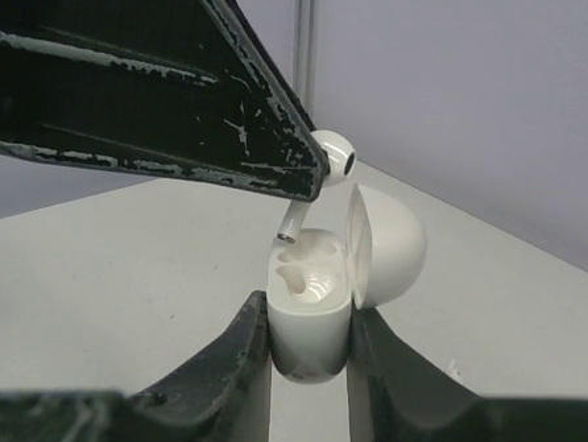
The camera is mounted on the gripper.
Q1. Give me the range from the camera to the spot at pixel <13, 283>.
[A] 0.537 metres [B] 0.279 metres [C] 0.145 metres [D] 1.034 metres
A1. A

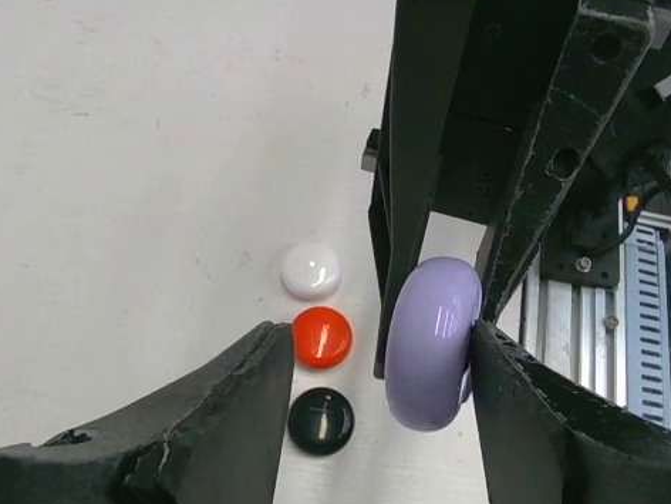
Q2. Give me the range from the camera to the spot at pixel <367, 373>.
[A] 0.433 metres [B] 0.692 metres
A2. A

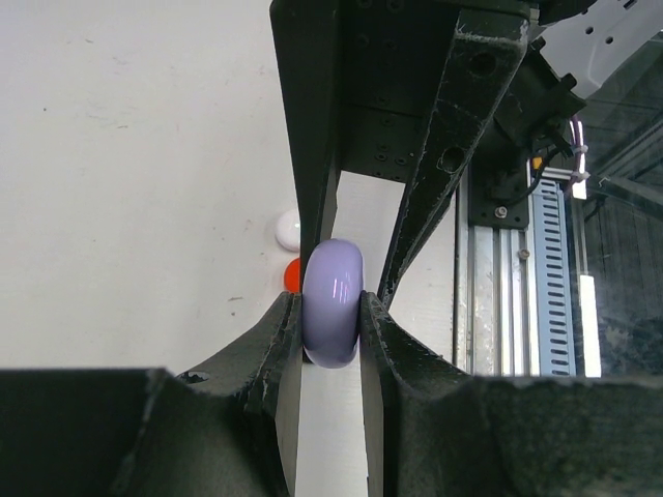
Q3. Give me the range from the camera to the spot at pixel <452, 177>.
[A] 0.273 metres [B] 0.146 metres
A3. B

